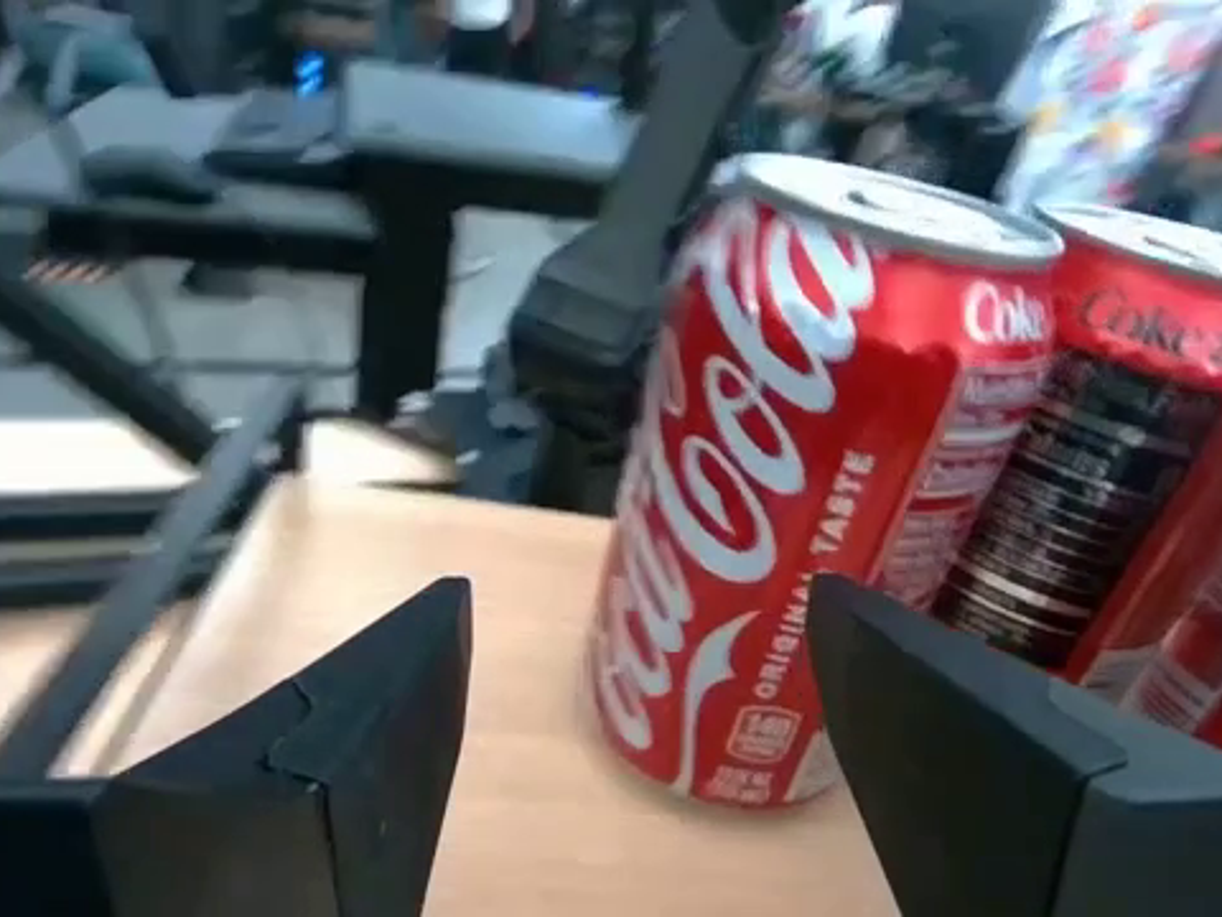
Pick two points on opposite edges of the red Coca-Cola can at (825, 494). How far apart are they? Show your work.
Actual span ≈ 6.1 cm
Endpoints: (632, 446), (963, 529)
Span in pixels = √((963 - 632)² + (529 - 446)²) = 341 px
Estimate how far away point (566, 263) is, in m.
0.420
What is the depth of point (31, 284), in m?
0.317
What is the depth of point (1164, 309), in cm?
14.2
